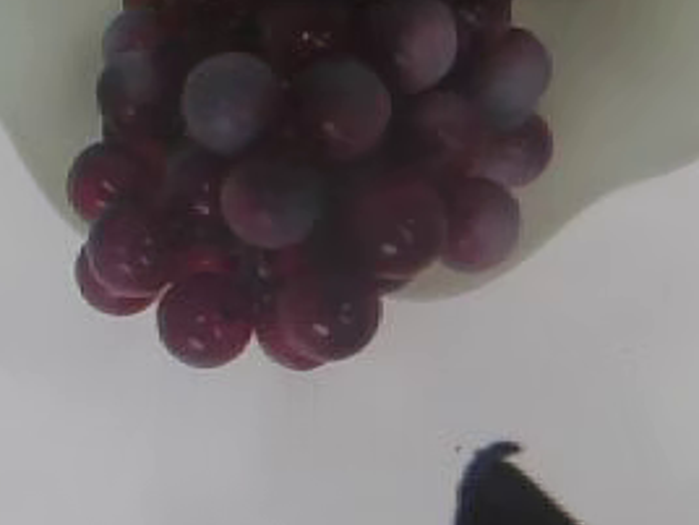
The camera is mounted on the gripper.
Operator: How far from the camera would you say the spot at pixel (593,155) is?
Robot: 29.0 cm.
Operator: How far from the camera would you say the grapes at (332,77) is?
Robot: 22.6 cm.
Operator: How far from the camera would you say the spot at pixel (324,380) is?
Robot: 33.7 cm.
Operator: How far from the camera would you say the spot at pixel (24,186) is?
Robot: 32.3 cm.
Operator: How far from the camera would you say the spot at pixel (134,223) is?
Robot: 23.6 cm.
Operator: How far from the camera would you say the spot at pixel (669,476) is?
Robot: 34.8 cm.
